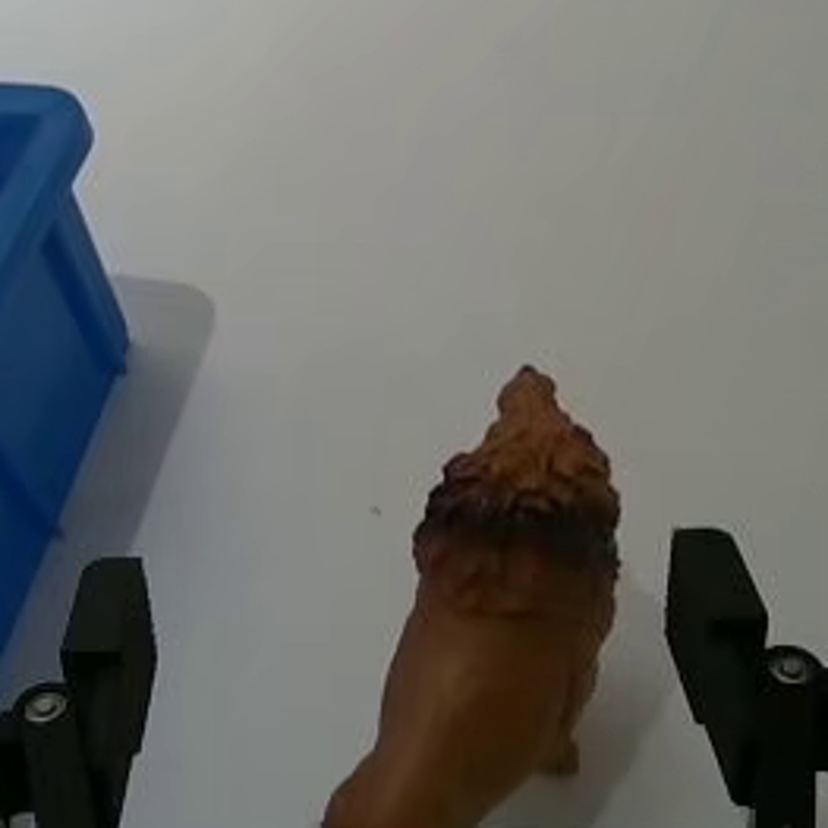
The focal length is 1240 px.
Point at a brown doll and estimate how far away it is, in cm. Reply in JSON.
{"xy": [514, 543], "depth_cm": 19.1}
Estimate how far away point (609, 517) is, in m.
0.195
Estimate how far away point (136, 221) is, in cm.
34.7
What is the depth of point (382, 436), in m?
0.280
